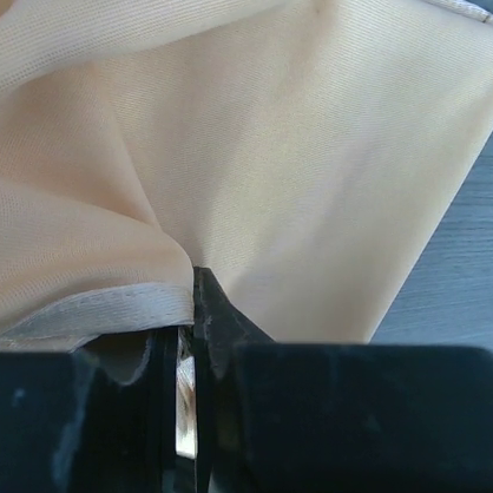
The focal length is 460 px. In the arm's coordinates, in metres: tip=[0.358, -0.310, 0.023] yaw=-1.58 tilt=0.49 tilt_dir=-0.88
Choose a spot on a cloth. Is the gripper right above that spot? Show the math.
Cloth: pixel (63, 122)
Where the gripper would land: (179, 270)
Offset right in the picture ≈ -0.030 m
Offset up in the picture ≈ 0.056 m
Picture right, in the arm's axes = (cos(yaw), sin(yaw)) = (cos(-1.58), sin(-1.58)) = (-0.009, -1.000)
Picture up, in the arm's axes = (-sin(yaw), cos(yaw)) = (1.000, -0.009)
Move = offset right · picture right + offset up · picture up = -0.030 · (-0.009, -1.000) + 0.056 · (1.000, -0.009) = (0.056, 0.029) m
Target = tip + move = (0.358, -0.310) + (0.056, 0.029) = (0.414, -0.281) m
Length of the move = √(0.056² + 0.029²) = 0.063 m
Lined up (within 0.02 m)? 0.063 ≥ 0.02, so no
